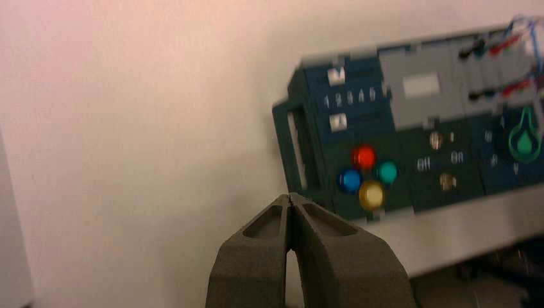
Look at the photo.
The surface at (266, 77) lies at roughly 42 cm from the camera.
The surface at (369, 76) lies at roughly 35 cm from the camera.
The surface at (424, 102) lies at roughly 35 cm from the camera.
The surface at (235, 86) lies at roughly 42 cm from the camera.
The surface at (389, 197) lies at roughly 34 cm from the camera.
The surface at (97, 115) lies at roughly 40 cm from the camera.
